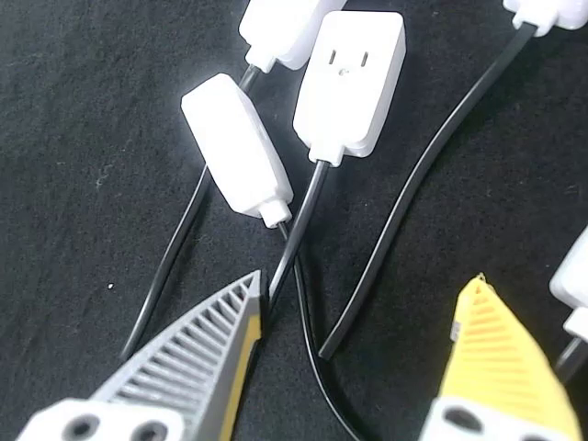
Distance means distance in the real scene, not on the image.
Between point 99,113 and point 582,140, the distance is 20.7cm.
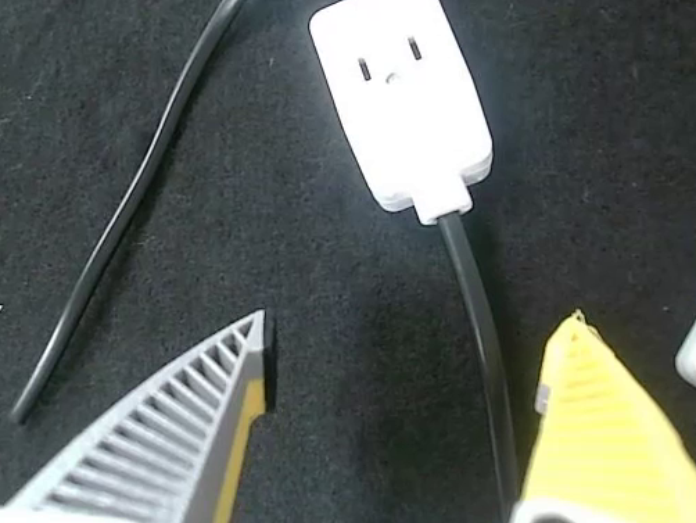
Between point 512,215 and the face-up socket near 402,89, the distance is 3.9cm.
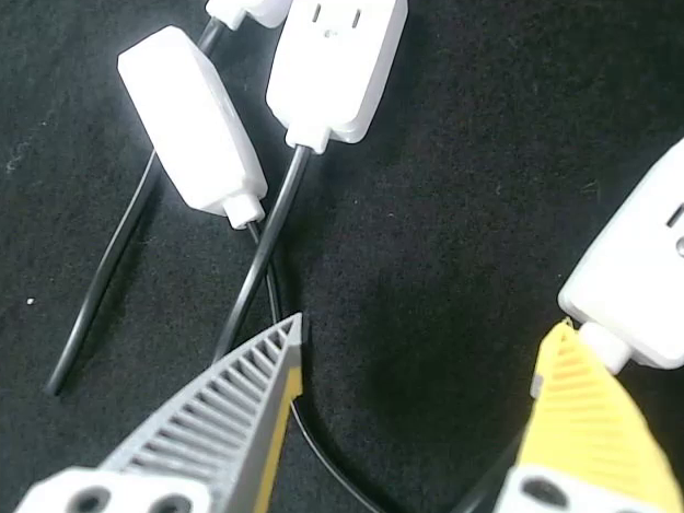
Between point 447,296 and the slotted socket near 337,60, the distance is 7.3cm.
